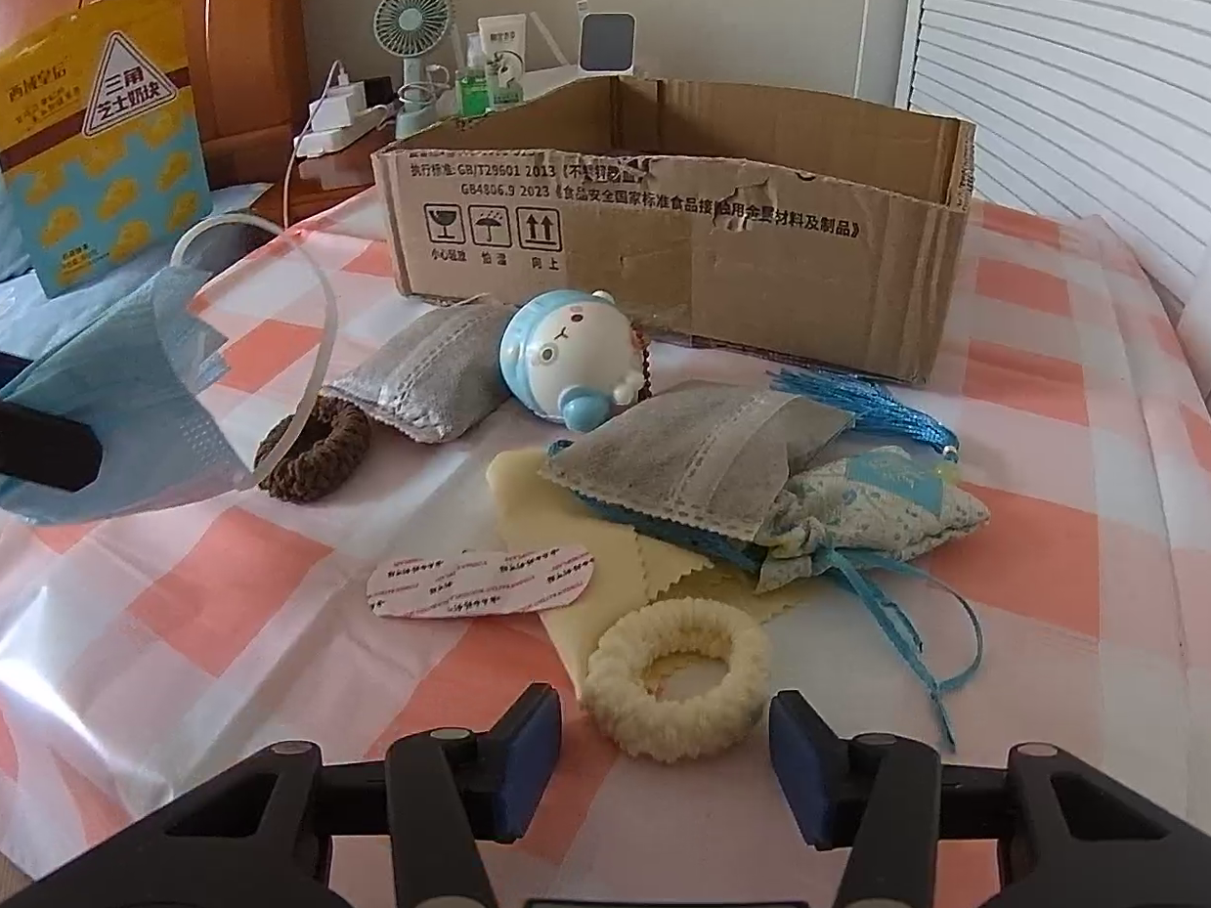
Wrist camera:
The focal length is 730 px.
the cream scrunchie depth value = 15.8 centimetres
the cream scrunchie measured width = 4.1 centimetres
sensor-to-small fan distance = 69.9 centimetres
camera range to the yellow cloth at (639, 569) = 19.1 centimetres
